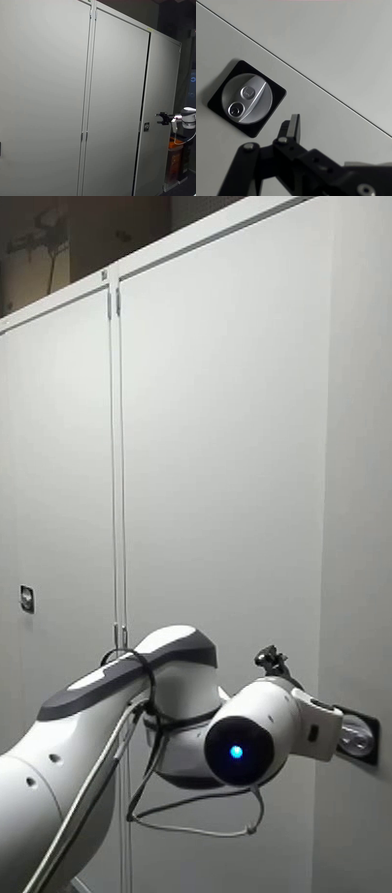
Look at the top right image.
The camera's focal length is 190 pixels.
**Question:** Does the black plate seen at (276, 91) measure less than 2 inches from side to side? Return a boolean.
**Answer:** false

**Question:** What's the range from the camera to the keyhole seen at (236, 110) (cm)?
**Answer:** 27.1

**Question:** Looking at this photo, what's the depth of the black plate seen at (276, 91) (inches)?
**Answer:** 11.4

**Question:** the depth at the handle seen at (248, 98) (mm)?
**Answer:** 275

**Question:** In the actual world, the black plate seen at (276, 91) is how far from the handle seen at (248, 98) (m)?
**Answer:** 0.043

